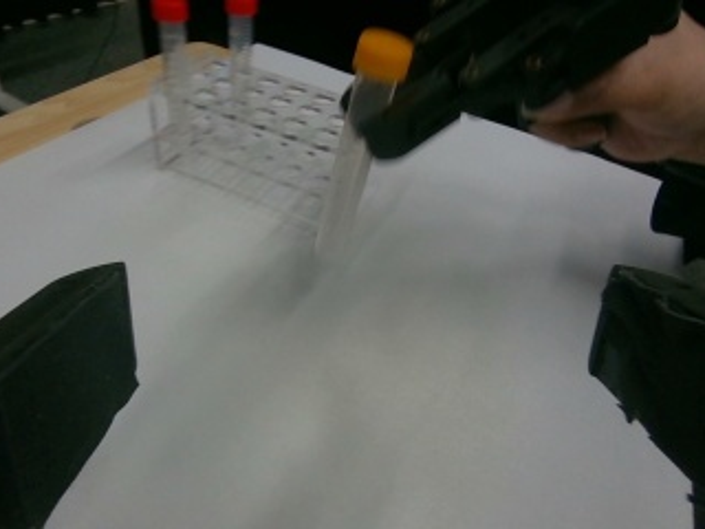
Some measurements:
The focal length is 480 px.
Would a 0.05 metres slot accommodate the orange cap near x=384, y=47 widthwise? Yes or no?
yes
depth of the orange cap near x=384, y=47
0.177 metres
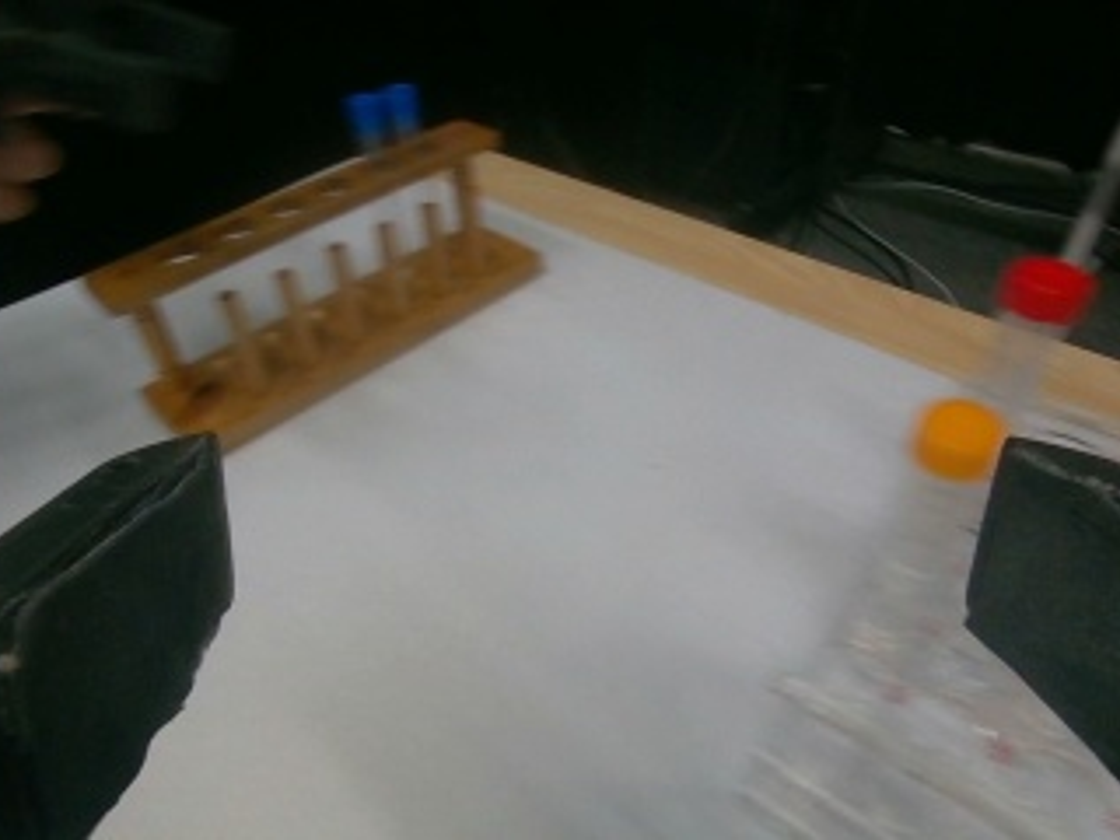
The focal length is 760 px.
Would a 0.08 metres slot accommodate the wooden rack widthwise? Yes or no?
no
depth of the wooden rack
0.395 metres
